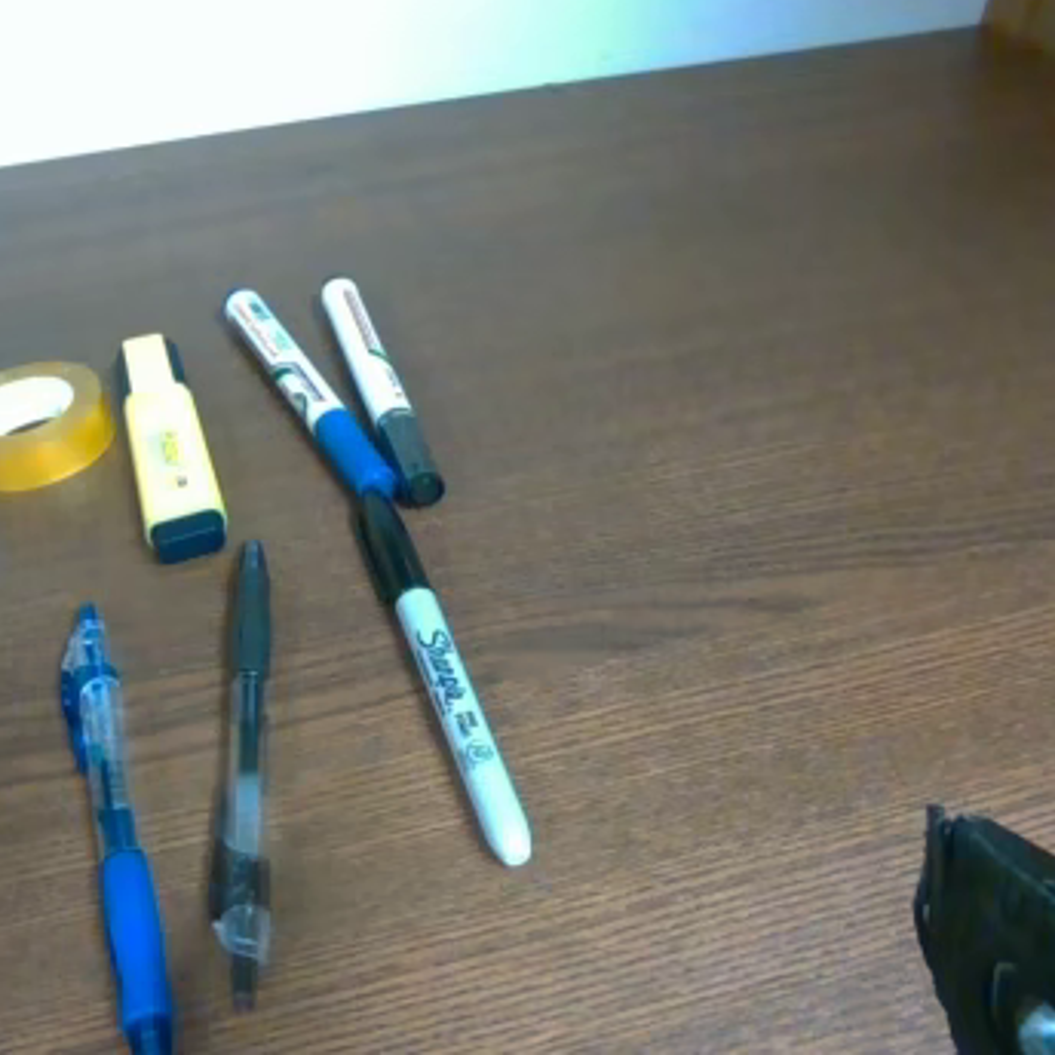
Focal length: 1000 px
[request] In a per-half count of items, which half's total, left or right, does the yellow tape roll add to?
[reply] Left.
[request] If the two vertical halves of the frame changed places, would the yellow tape roll be found to the right of the centre line?
[reply] Yes.
